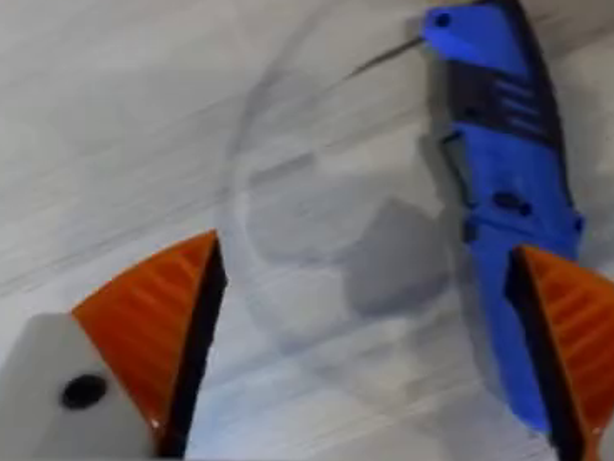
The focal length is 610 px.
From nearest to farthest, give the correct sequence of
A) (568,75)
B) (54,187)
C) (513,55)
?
1. (513,55)
2. (568,75)
3. (54,187)

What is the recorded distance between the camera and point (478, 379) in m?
0.318

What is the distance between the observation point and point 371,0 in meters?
0.292

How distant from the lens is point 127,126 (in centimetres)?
31.2

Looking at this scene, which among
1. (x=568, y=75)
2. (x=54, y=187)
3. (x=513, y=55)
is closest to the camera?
(x=513, y=55)

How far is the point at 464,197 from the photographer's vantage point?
299mm

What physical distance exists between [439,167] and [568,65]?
0.079 metres

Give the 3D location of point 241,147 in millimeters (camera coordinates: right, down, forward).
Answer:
(-32, -41, 309)

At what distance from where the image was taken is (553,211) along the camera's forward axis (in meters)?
0.261

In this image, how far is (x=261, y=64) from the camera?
302mm

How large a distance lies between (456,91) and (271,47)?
0.093m

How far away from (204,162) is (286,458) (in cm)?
16.6

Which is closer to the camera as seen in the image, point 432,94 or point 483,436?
point 432,94

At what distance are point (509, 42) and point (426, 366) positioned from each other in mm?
167

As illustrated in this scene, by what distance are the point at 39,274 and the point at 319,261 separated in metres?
0.146

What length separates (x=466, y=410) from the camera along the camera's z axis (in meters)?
0.322

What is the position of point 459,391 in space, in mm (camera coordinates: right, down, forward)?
(82, 86, 320)

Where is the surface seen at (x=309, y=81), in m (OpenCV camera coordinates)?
(0.002, -0.073, 0.301)

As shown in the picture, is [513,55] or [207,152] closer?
[513,55]

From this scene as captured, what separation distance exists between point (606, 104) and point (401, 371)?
0.560 feet

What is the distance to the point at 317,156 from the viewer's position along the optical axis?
0.306 m

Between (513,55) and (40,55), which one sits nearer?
(513,55)

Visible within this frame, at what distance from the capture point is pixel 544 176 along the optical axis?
0.259m
